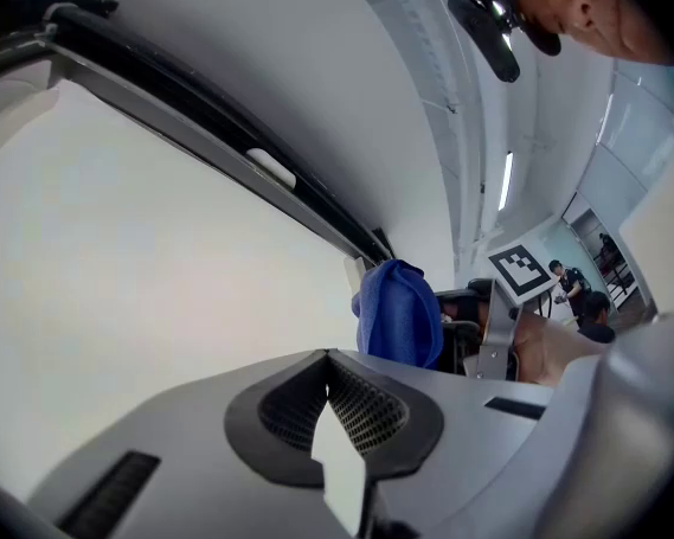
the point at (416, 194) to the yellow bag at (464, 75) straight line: not in the image
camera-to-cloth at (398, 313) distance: 161 mm
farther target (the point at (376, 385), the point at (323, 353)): the point at (323, 353)
